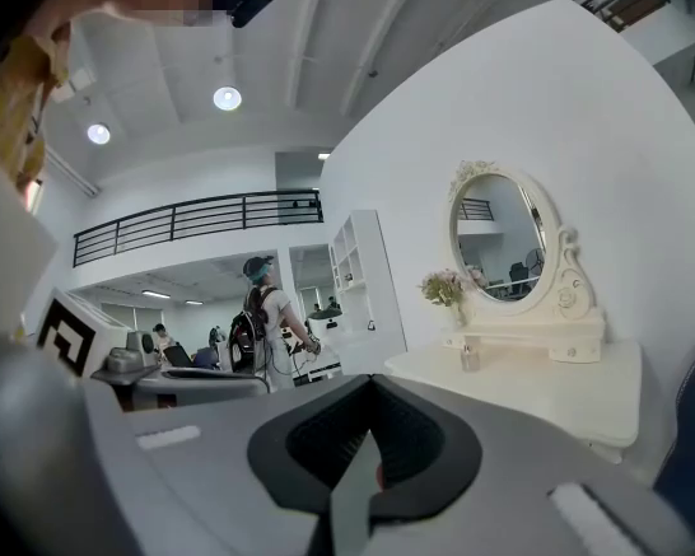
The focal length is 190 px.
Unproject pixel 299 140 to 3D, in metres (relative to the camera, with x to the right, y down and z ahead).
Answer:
(-1.189, -3.203, 3.940)

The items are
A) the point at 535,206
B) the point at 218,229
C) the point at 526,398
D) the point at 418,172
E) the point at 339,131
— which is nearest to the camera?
the point at 526,398

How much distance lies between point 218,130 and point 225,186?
162.2 centimetres

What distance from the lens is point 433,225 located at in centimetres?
102.9

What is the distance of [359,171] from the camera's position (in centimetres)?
190.7

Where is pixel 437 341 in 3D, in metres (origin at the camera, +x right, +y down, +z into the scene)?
(0.527, 0.382, 1.026)

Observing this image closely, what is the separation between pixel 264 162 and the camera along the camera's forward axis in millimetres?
4033

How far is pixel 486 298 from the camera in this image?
73.3cm

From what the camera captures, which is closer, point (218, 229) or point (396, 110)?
point (396, 110)

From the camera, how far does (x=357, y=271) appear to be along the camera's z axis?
1688 mm

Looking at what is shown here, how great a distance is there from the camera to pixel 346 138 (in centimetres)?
212.1

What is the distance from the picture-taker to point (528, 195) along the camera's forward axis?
0.466 m

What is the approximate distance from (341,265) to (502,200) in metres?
1.658

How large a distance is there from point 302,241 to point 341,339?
230.3 centimetres

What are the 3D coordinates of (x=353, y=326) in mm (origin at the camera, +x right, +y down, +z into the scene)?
(59, 544, 2114)

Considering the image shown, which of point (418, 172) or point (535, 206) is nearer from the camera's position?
point (535, 206)

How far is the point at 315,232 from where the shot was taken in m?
3.708

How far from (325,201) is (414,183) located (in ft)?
8.660

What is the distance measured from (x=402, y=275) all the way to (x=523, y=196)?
99.7cm

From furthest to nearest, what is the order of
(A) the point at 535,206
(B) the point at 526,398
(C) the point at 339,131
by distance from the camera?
(C) the point at 339,131
(A) the point at 535,206
(B) the point at 526,398

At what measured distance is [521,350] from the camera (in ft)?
1.764

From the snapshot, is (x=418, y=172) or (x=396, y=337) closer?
(x=418, y=172)

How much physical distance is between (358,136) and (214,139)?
13.536ft
